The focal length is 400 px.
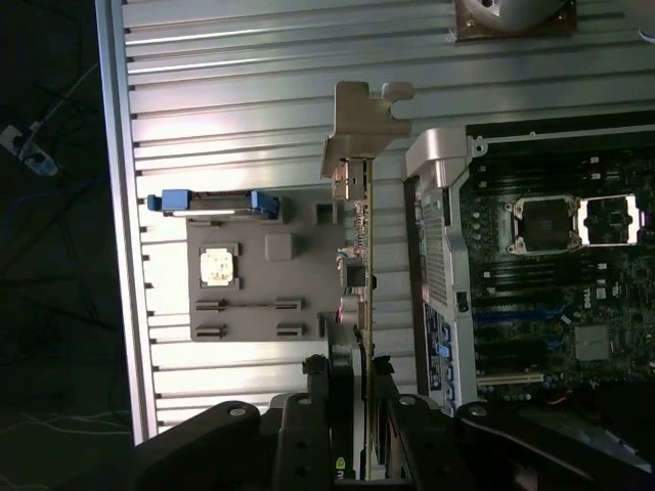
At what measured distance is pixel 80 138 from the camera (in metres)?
1.42

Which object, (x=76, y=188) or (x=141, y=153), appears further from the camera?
(x=76, y=188)

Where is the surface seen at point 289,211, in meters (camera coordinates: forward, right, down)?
(0.549, -0.051, -0.053)

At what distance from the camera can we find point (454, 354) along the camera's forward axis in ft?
1.30

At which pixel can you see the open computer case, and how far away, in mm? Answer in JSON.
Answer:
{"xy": [440, 174], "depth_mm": 388}

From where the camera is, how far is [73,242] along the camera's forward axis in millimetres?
1414

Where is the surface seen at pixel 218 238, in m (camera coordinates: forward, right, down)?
(0.555, -0.148, -0.016)

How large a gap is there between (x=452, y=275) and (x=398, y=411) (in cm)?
29.6

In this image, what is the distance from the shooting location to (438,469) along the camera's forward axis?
7.6 centimetres

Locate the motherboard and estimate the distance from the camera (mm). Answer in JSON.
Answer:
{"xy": [542, 287], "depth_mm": 524}

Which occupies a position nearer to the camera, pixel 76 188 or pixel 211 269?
pixel 211 269

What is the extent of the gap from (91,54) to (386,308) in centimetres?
147.6

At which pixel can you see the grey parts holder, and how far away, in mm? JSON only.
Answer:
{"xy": [255, 307], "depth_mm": 544}

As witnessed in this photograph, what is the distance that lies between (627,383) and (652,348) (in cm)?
5.6

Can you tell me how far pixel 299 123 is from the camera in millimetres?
552

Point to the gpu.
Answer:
(359, 255)

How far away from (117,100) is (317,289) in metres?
0.39

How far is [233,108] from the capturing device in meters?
0.56

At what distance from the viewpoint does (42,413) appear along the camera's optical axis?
4.789ft

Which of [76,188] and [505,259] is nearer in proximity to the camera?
[505,259]

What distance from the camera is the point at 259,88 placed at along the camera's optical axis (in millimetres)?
553
